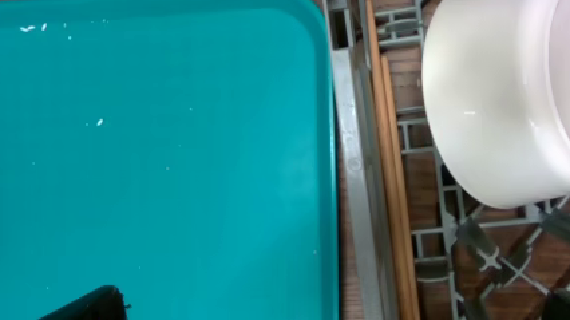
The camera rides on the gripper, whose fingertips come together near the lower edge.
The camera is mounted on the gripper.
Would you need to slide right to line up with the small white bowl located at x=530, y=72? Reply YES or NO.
YES.

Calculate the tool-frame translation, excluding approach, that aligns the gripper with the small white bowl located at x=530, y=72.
The alignment correction needed for the small white bowl located at x=530, y=72 in the gripper's own frame is 0.076m right and 0.030m up.

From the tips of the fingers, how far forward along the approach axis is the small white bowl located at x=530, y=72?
The approach-axis offset between the TCP and the small white bowl located at x=530, y=72 is 0.093m.

